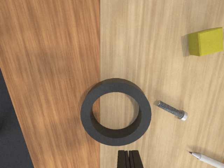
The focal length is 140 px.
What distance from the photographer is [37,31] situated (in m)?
0.20

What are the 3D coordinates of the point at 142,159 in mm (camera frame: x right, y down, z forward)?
(56, 137, 261)

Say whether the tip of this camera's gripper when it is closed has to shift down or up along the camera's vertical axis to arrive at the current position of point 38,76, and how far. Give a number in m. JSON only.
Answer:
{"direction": "up", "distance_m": 0.076}

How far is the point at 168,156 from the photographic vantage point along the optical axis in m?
0.26

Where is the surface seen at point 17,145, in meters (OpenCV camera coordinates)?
(-0.812, 0.532, 1.235)

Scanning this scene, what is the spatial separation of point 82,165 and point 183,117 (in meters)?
0.20

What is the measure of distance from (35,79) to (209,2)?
10.60 inches

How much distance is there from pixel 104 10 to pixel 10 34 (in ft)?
0.46

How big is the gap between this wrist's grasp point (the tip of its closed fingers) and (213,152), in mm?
222

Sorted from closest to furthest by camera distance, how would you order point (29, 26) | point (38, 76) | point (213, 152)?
point (29, 26) → point (38, 76) → point (213, 152)

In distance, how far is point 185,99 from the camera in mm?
227

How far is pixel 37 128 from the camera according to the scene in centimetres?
24.9

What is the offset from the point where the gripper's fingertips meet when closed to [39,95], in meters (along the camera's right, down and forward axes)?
(-0.130, -0.044, 0.113)

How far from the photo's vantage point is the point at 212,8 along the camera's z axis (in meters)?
0.19

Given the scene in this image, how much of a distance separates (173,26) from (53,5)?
16.6 cm

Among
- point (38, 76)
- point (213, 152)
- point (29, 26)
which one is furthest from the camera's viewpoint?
point (213, 152)

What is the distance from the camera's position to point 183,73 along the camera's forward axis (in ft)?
0.71

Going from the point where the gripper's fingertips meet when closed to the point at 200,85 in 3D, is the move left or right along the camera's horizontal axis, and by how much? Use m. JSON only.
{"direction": "right", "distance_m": 0.123}

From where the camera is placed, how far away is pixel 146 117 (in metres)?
0.21

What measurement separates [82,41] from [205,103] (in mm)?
214

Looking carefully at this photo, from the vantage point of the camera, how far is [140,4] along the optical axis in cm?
19.1

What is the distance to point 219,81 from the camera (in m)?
0.22

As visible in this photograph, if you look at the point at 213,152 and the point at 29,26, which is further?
the point at 213,152

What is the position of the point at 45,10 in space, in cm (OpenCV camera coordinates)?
(-9.1, -10.1, 19.7)

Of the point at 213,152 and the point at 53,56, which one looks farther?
the point at 213,152

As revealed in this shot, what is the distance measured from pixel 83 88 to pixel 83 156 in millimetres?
131
